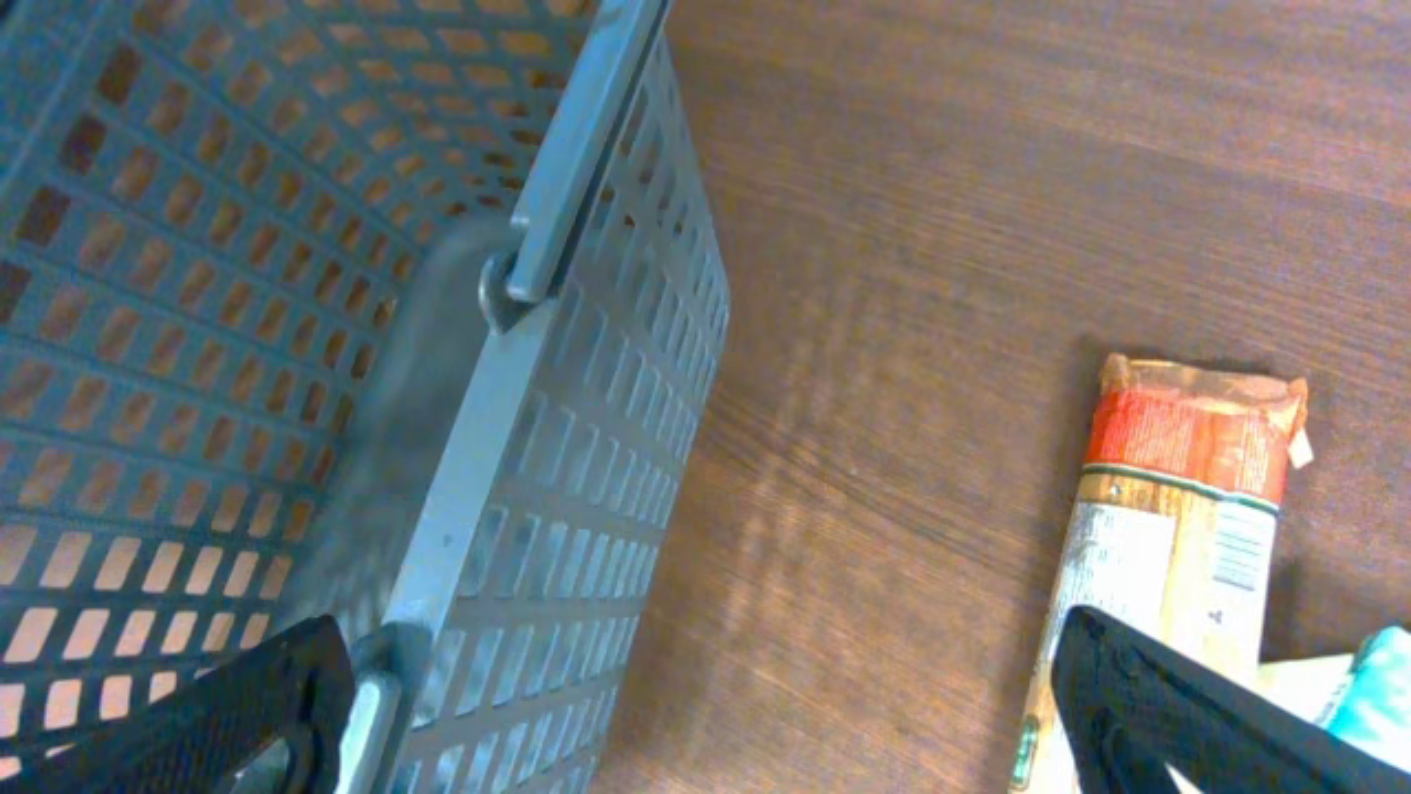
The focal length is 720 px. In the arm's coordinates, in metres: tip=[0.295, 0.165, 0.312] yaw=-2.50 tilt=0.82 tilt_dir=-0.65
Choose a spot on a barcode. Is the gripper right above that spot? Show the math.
Barcode: at (1242, 521)
Where the gripper would land: (866, 644)
Offset right in the image ≈ 0.178 m
Offset up in the image ≈ 0.056 m
Image right, in the arm's axes = (cos(yaw), sin(yaw)) = (cos(-2.50), sin(-2.50)) = (-0.801, -0.598)
Image up, in the arm's axes = (-sin(yaw), cos(yaw)) = (0.598, -0.801)
Move = offset right × image right + offset up × image up = 0.178 × (-0.801, -0.598) + 0.056 × (0.598, -0.801) = (-0.109, -0.151) m
New position = tip + move = (0.295, 0.165) + (-0.109, -0.151) = (0.186, 0.014) m
Length of the move = √((-0.109)² + (-0.151)²) = 0.186 m
Lined up (within 0.02 m)? 0.186 ≥ 0.02, so no
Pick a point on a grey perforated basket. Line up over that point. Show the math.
Grey perforated basket: at (364, 301)
Where the gripper would land: (866, 644)
Offset right in the image ≈ -0.293 m
Offset up in the image ≈ 0.201 m
Image right, in the arm's axes = (cos(yaw), sin(yaw)) = (cos(-2.50), sin(-2.50)) = (-0.801, -0.598)
Image up, in the arm's axes = (-sin(yaw), cos(yaw)) = (0.598, -0.801)
Move = offset right × image right + offset up × image up = -0.293 × (-0.801, -0.598) + 0.201 × (0.598, -0.801) = (0.355, 0.014) m
New position = tip + move = (0.295, 0.165) + (0.355, 0.014) = (0.650, 0.179) m
Length of the move = √(0.355² + 0.014²) = 0.355 m
Lined up already (within 0.02 m)? 0.355 ≥ 0.02, so no
